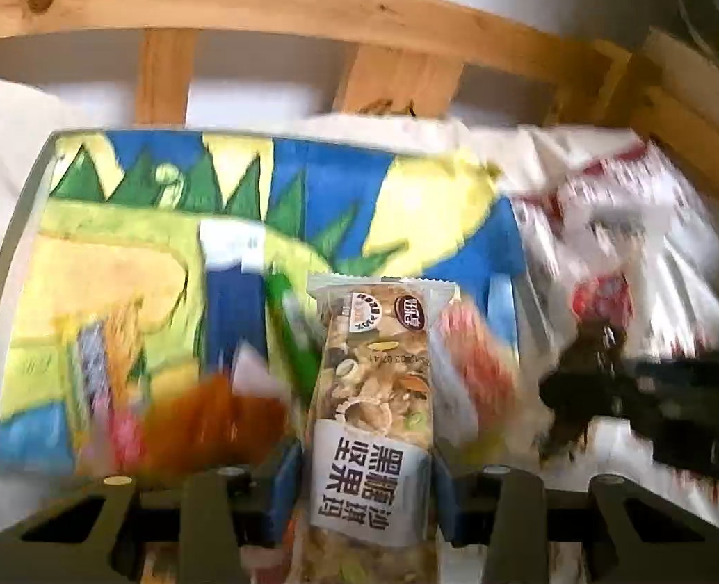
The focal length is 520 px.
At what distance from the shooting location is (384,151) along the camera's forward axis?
0.404 metres

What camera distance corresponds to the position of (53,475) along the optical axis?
8.55 inches

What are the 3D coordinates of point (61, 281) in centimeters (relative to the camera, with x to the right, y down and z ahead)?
(-19.7, -1.0, 30.2)

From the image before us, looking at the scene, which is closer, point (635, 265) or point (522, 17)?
point (635, 265)

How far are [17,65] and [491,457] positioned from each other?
1.519 feet

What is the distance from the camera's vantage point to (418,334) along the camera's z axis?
160 mm

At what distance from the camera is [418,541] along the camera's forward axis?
122 mm

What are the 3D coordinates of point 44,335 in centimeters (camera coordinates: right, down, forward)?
(-19.7, 2.4, 27.9)

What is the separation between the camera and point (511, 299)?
0.366 m

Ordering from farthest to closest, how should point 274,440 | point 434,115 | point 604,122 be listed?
point 604,122, point 434,115, point 274,440

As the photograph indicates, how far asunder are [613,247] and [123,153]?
395 millimetres

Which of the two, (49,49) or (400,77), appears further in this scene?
(400,77)

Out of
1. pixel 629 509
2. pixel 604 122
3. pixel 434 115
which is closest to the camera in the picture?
pixel 629 509

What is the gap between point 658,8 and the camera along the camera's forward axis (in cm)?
56.0

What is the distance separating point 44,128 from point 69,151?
1.17 inches

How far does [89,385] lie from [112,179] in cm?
16.6

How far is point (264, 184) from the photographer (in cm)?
38.2

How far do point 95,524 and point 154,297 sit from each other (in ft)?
0.854

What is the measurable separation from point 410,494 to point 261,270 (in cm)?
23.3

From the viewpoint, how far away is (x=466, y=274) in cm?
38.4

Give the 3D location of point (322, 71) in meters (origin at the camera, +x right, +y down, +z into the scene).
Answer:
(-0.036, -0.215, 0.471)

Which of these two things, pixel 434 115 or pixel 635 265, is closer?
pixel 635 265

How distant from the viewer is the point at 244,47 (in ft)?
1.385
